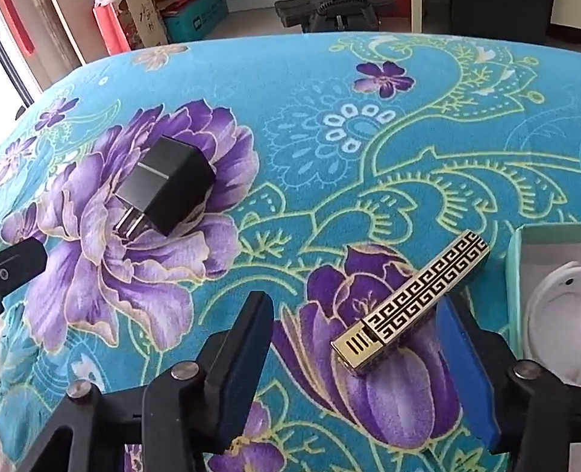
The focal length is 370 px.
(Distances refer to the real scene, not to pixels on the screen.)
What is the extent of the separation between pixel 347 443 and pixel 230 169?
170 millimetres

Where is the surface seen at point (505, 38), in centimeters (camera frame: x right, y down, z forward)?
(65.6, -61.9, 89.0)

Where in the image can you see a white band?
(577, 321)

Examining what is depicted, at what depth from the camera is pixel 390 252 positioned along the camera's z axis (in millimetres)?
173

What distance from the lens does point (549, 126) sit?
0.183 m

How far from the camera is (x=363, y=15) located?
92.2 centimetres

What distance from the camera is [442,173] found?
0.612 ft

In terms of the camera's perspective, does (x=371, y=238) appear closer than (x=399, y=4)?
Yes

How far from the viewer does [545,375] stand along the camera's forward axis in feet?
0.218

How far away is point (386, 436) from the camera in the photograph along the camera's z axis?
5.03 inches

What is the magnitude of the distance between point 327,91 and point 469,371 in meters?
0.213

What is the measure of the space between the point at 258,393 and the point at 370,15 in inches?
39.28

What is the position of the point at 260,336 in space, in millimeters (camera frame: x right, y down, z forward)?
(-10, 30, 109)

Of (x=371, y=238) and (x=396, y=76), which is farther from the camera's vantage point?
(x=396, y=76)

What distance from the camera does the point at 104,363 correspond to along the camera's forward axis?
0.560ft

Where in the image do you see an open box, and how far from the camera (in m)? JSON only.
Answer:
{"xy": [516, 273], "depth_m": 0.120}

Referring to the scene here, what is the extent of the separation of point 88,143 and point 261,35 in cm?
117.1

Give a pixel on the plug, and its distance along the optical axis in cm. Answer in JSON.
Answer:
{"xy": [167, 191], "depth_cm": 20.2}

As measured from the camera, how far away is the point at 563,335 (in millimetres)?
123

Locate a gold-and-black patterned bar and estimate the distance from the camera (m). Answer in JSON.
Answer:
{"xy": [414, 303], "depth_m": 0.139}

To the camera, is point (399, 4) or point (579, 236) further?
point (399, 4)
